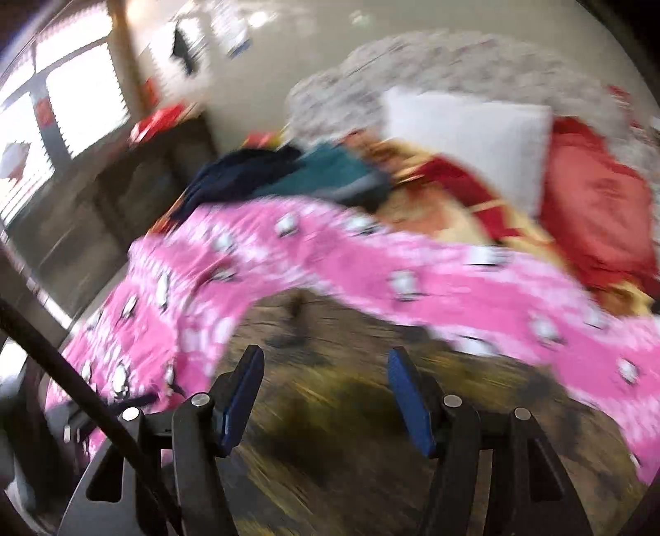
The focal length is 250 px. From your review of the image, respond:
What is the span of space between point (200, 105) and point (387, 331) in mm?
1820

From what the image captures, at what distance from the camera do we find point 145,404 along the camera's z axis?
172mm

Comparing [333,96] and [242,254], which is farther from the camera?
[333,96]

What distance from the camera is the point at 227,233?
37.9 cm

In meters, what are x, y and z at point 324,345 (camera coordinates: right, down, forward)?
(0.000, 0.045, 0.184)

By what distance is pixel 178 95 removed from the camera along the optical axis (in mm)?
1217

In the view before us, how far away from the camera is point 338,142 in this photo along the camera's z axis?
0.562 meters

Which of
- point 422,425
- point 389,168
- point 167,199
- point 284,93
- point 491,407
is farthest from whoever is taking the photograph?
point 167,199

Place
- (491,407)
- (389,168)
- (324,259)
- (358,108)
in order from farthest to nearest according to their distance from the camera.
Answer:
(358,108), (389,168), (324,259), (491,407)

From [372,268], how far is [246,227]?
205mm

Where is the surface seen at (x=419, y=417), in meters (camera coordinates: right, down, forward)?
(0.031, 0.044, 0.071)

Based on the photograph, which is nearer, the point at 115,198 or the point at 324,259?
the point at 324,259

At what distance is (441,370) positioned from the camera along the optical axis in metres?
0.170

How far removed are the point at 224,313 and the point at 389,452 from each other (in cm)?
17.8

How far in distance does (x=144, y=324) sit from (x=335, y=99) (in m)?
0.740

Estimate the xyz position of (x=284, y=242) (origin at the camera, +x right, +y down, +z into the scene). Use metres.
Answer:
(-0.056, -0.057, 0.343)

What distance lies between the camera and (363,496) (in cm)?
11.0

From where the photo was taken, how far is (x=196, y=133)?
4.267 feet

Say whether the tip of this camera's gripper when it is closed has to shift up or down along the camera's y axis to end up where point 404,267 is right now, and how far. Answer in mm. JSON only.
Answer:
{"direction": "up", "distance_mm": 57}

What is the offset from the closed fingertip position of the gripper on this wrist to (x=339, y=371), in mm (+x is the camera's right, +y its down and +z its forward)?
(8, 22, 36)

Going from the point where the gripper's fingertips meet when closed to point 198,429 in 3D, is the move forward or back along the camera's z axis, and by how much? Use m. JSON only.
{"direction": "back", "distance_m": 0.070}

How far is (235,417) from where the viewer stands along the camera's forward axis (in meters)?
0.073

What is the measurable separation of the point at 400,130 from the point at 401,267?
0.399m

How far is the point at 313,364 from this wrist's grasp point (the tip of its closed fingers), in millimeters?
45

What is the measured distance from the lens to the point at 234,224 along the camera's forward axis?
1.280 ft

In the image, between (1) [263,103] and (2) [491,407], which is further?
(1) [263,103]

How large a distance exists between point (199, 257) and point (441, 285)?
1.010ft
